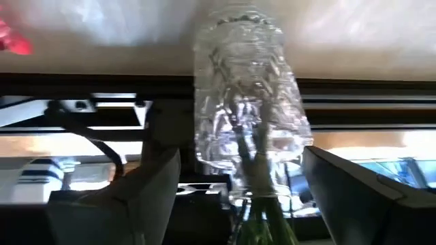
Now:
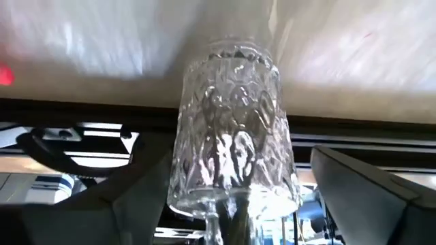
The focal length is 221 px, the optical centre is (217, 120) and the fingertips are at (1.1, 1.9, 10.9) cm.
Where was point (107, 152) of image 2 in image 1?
[121, 125]
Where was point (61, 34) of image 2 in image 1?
[80, 2]
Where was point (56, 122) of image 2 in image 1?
[72, 94]
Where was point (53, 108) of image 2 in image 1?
[66, 80]
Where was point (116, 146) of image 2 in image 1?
[130, 118]
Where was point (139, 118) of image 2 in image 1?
[152, 86]
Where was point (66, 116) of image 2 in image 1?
[81, 87]
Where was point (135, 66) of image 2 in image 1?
[149, 32]
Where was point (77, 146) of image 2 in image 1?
[94, 119]
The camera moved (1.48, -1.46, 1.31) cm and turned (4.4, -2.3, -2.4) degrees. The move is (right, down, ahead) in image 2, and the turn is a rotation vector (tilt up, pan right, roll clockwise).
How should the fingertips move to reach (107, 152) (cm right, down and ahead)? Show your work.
Match in image 1: (121, 125)
Lens distortion: small
Without the rotation = (121, 125) rotated by (-4.4, 2.3, 2.4) degrees = (131, 138)
Parallax in x = 131 - 107 = 24 px
Pixels from centre = 131 - 217 = -86 px
Depth = (focal length * move right - pixels from centre * move ahead) / parallax = (221 * 1.48 - (-86) * 1.31) / 24 = (327.08 - (-112.66)) / 24 = 439.74 / 24 = 18.3 cm
Right of the camera = (x - centre x) * depth / focal length = (107 - 217) * 18.3 / 221 = -9.1 cm
Down from the camera = (y - centre y) * depth / focal length = (152 - 120) * 18.3 / 221 = 2.6 cm
Offset = (right, down, depth) - fingertips = (-9.1, 2.6, 18.3) - (1.1, 1.9, 10.9) = (-10.2, 0.7, 7.4) cm
Is that point where the fingertips would close? no
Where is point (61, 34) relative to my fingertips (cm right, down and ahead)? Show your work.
Match in image 1: (80, 2)
Lens distortion: small
Without the rotation = (80, 2) rotated by (-4.4, 2.3, 2.4) degrees = (101, 20)
Parallax in x = 101 - 61 = 40 px
Pixels from centre = 101 - 217 = -116 px
Depth = (focal length * move right - pixels from centre * move ahead) / parallax = (221 * 1.48 - (-116) * 1.31) / 40 = (327.08 - (-151.96)) / 40 = 479.04 / 40 = 12.0 cm
Right of the camera: about -8.6 cm
Down from the camera: about -4.8 cm
Offset = (right, down, depth) - fingertips = (-8.6, -4.8, 12.0) - (1.1, 1.9, 10.9) = (-9.7, -6.7, 1.1) cm
Is that point where the fingertips would close? no
